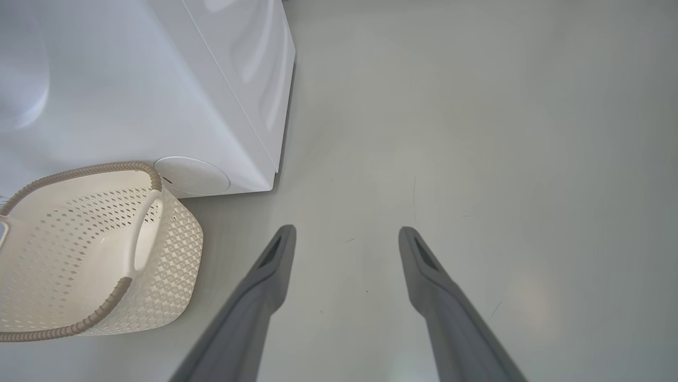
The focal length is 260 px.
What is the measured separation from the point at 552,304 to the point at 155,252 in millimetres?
455

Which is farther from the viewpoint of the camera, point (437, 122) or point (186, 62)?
point (437, 122)

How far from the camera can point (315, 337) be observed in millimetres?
311

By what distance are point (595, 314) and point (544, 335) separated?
63mm

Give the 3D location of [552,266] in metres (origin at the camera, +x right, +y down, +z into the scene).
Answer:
(0.256, 0.089, 0.301)

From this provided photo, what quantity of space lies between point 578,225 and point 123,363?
630 millimetres

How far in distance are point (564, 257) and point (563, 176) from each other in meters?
0.121

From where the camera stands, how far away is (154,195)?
30.1 cm

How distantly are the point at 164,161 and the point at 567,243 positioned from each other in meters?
0.534

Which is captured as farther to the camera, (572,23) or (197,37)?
(572,23)

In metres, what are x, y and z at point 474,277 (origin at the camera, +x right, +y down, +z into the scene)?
(0.166, 0.104, 0.312)

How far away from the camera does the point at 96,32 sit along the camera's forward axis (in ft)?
0.665

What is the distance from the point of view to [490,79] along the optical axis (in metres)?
0.478

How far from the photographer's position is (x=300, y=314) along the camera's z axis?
32.8 cm

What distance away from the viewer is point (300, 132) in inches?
19.43

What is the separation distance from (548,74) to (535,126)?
0.140 meters

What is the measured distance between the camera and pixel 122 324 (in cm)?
27.8

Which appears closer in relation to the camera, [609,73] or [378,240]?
[378,240]

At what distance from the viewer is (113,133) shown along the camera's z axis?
1.006 ft

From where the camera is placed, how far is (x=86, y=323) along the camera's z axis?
238mm

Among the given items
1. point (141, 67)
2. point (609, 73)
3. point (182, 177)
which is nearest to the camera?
point (141, 67)

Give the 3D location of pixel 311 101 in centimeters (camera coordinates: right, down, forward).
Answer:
(-5.3, -18.3, 53.2)

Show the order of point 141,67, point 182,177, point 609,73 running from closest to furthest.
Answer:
point 141,67 < point 182,177 < point 609,73
